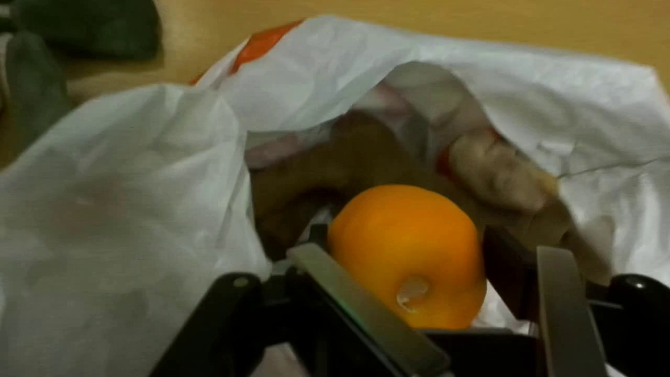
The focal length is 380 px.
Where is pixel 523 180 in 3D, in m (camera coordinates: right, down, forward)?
(0.100, -0.006, 0.205)

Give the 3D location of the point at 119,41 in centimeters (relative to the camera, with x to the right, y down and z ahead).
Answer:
(-13.8, -9.5, 24.5)

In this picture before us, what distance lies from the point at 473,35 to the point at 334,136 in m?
0.187

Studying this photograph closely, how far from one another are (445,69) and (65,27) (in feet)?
0.734

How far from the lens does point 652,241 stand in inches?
8.54

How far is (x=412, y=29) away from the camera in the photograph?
0.314 metres

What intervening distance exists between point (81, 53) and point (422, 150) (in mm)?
222

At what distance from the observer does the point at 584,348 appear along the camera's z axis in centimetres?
7.9

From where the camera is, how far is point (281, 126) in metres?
0.208

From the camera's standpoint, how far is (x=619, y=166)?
0.740 ft

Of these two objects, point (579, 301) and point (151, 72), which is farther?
point (151, 72)

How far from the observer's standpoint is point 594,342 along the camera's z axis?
82mm

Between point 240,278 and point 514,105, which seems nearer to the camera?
point 240,278

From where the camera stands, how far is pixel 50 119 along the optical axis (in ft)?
0.665

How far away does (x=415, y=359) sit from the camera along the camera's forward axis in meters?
0.073

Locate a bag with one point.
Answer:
[130,220]

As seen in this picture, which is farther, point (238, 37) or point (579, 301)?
point (238, 37)

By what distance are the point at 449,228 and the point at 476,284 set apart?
2.4cm
